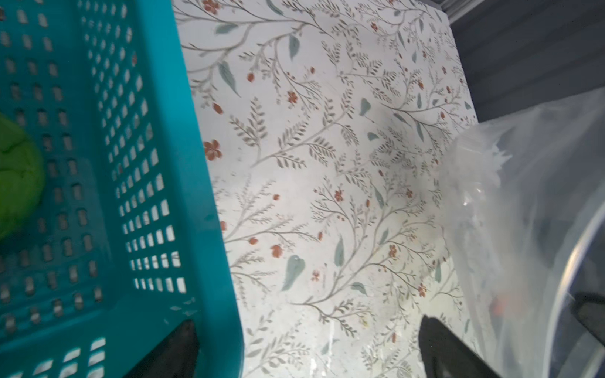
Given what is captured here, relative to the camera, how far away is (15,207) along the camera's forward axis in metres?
0.12

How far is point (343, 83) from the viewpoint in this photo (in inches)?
12.70

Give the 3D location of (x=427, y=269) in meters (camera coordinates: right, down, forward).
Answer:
(0.179, 0.109, 0.351)

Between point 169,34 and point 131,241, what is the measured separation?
11.2cm

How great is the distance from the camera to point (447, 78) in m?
0.51

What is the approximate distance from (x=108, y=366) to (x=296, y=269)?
144 millimetres

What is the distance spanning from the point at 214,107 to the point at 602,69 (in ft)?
2.24

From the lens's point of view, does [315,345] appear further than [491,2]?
No

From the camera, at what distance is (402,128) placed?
0.38 m

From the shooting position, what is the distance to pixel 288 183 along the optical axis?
24.9 cm

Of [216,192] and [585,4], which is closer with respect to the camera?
[216,192]

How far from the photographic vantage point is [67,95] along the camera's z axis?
0.541 ft

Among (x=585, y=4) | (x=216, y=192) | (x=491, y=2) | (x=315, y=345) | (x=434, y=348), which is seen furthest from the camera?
(x=491, y=2)

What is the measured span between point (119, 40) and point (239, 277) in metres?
0.16

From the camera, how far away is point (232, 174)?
0.718ft

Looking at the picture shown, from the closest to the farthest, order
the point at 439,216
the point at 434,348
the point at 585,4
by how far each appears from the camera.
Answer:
the point at 434,348
the point at 439,216
the point at 585,4

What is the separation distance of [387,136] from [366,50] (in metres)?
0.12

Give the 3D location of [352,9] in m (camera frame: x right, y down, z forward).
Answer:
(0.073, -0.245, 0.362)

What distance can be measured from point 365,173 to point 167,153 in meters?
0.26

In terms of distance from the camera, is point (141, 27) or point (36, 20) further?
point (36, 20)

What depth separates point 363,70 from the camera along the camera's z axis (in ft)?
1.15

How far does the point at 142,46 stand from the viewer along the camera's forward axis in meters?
0.10

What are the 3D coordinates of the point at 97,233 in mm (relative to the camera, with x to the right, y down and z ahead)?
(-130, 27, 161)
